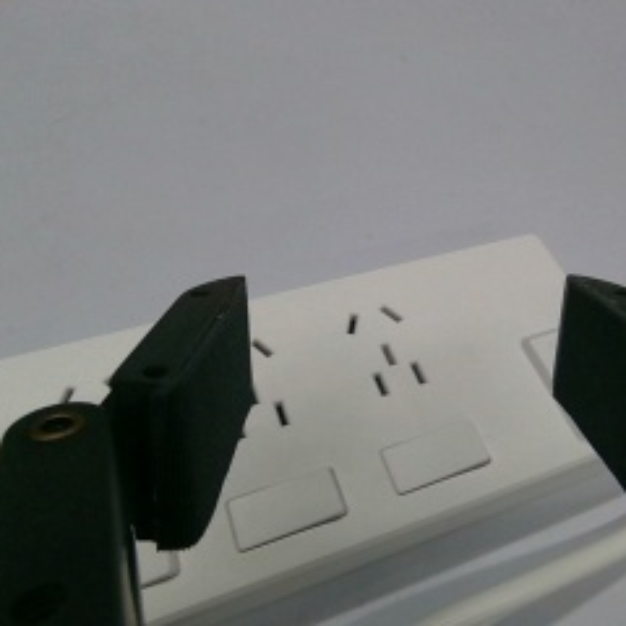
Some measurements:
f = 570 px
If the arm picks up objects in order from the left of the image to the right, which does it grab first, the power strip at pixel (408, 436) or the square main button at pixel (288, 507)?
(A) the power strip
(B) the square main button
B
Suppose the power strip at pixel (408, 436) gets carried past the square main button at pixel (288, 507) to its far side. Would it go left or right across the image?
(A) left
(B) right
A
